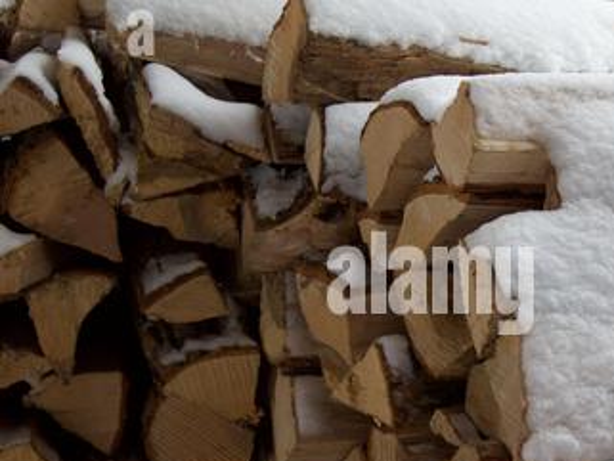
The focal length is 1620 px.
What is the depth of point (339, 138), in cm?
160.2
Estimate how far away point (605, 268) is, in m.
1.32
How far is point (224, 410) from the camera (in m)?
1.82
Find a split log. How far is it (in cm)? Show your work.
Pixel: (199, 54)
Edges: (108, 33), (263, 67)
Size in the image = √((263 − 108)² + (67 − 33)²) = 159 px
Real size ≈ 17.0 cm
Depth = focal length × real size ÷ size in the image = 1620 × 17.0 ÷ 159 = 173.2 cm
